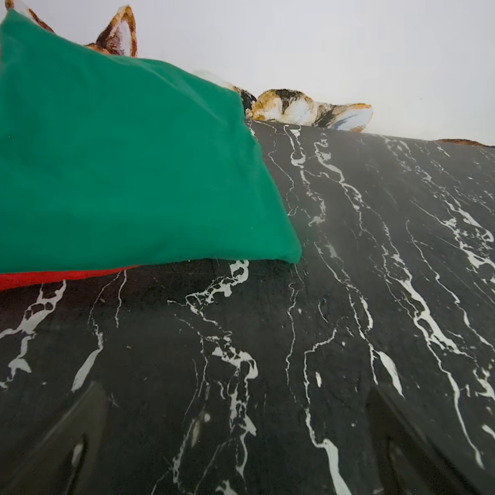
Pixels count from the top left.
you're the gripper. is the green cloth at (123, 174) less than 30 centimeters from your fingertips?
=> yes
